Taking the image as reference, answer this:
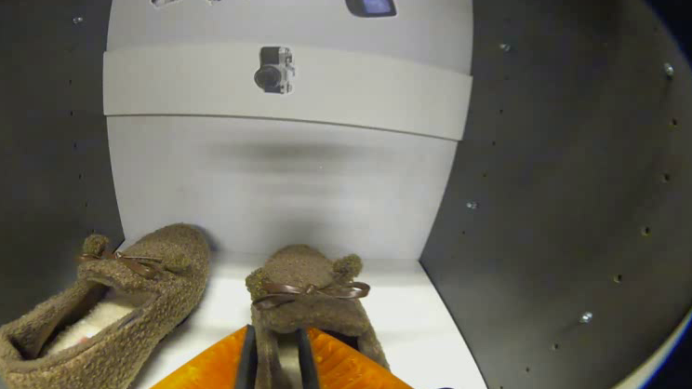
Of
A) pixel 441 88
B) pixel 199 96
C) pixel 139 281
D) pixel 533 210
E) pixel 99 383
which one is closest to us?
pixel 99 383

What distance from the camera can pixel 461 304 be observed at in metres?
0.251

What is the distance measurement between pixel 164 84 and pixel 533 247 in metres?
0.320

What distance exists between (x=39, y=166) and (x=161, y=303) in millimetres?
141

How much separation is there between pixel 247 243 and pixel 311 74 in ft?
0.649

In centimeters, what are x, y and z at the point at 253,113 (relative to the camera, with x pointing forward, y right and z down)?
(23.8, -7.4, -7.9)

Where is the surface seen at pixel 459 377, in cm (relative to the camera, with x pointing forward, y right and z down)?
(19.2, 10.4, 16.3)

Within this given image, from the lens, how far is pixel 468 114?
268mm

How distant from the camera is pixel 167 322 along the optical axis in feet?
0.491

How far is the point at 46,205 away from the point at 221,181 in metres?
0.156

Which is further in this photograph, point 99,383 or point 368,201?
point 368,201

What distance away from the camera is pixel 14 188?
0.101m

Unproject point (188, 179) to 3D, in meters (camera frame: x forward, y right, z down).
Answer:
(0.251, -0.143, -0.017)

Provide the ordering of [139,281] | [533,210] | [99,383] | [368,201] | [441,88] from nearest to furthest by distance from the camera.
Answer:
[99,383] → [139,281] → [533,210] → [441,88] → [368,201]

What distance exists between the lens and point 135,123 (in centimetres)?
21.7

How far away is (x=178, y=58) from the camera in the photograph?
203mm

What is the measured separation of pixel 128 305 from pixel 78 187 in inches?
5.00

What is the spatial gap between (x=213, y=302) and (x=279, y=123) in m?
0.186

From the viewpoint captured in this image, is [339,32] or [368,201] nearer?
[339,32]

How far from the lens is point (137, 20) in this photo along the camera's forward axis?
0.584ft

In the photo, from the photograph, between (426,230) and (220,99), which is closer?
(220,99)

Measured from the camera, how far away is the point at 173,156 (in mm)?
239

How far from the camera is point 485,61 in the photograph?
230 millimetres
